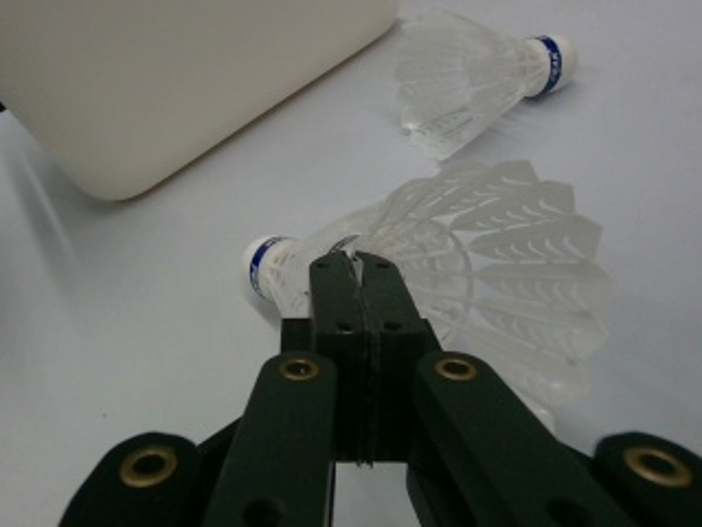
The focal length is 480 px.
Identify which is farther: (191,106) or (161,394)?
(191,106)

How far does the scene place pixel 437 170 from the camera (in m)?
0.221

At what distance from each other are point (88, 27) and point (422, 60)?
0.498 ft

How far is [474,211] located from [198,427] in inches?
4.59

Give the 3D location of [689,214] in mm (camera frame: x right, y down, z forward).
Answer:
(115, -17, 173)

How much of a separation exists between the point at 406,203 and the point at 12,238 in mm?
265

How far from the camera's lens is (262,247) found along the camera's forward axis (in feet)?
0.587

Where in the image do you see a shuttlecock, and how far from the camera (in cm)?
[457,264], 13.4 cm

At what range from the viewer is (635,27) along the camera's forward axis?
255mm

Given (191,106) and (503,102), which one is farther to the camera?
(191,106)

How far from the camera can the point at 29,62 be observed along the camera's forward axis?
0.196 m

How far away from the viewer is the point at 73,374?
0.633ft

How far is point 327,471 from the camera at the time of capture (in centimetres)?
5.3

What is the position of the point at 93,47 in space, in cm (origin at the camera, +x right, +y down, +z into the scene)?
(-11.8, -9.9, 20.7)

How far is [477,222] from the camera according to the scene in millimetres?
134

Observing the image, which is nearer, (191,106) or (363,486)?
(363,486)

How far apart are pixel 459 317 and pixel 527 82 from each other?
13.8cm

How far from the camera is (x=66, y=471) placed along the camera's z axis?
16.3 cm
